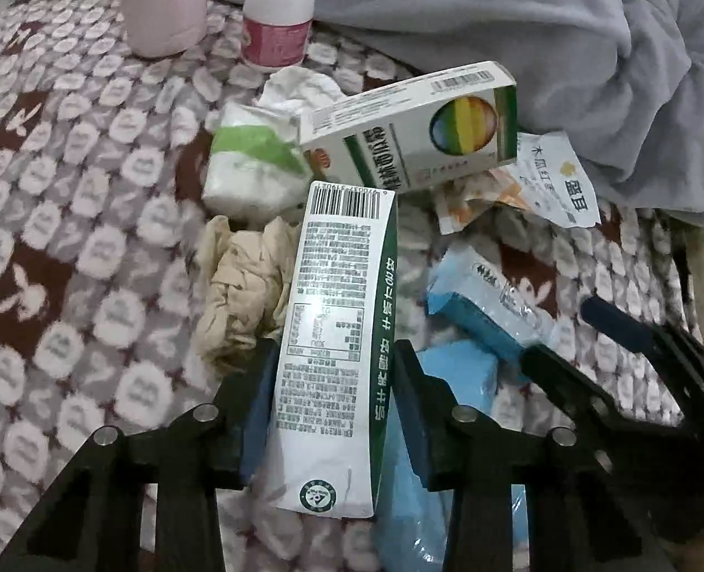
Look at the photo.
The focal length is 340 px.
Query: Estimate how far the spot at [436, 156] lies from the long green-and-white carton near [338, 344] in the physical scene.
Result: 102 millimetres
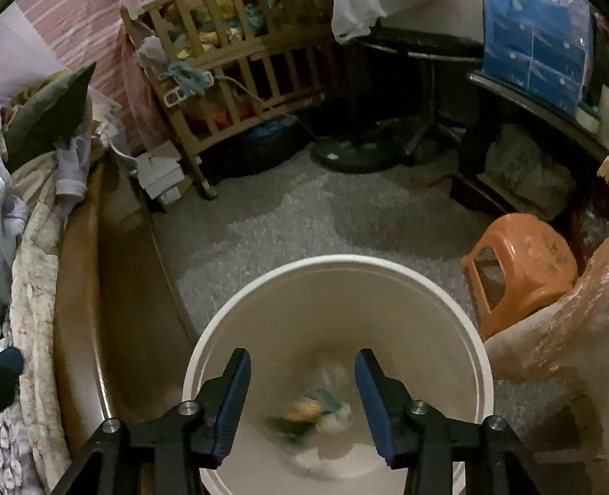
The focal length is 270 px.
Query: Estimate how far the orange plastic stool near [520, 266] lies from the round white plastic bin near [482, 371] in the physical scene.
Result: 374 millimetres
